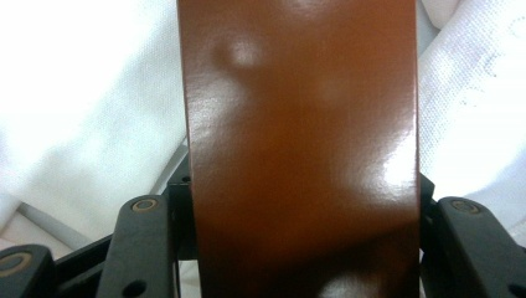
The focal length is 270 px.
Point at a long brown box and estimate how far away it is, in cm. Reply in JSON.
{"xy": [300, 65], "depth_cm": 6.6}
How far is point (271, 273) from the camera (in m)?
0.069
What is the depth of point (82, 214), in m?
0.133
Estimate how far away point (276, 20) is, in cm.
6.5
